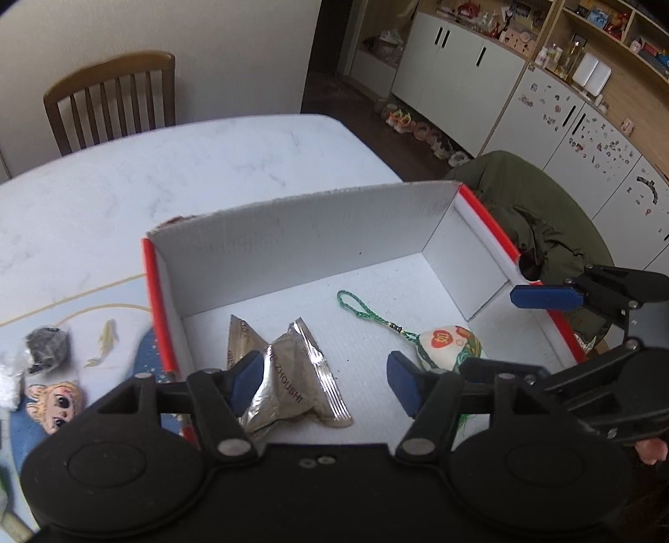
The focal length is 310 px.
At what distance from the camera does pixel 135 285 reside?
26.1 centimetres

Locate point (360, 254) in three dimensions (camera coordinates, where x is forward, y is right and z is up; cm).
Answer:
(30.6, 2.5, 1.7)

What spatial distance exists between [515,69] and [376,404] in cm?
197.1

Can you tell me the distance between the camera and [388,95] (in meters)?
2.311

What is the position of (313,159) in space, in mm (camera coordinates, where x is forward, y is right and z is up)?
(434, -30, 163)

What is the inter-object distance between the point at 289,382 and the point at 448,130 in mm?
2211

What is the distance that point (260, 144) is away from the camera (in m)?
0.434

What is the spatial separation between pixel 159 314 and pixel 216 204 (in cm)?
22.9

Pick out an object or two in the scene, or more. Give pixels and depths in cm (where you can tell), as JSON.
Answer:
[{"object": "cartoon sticker", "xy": [55, 400]}, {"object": "white cardboard box", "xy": [292, 233], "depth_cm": 23.9}, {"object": "white-and-green sachet charm", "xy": [448, 342], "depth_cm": 25.1}, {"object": "white marble table", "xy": [145, 174], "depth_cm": 35.2}]

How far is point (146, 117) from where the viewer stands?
830mm

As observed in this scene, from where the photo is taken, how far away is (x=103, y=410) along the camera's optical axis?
2.46 inches

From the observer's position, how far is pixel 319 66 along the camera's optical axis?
255.3cm

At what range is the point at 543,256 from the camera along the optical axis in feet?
1.889

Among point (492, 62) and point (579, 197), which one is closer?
point (579, 197)

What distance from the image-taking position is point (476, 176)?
661mm

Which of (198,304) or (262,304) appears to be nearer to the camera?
(198,304)

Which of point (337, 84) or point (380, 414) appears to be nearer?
point (380, 414)

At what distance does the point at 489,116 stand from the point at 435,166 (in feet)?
1.759
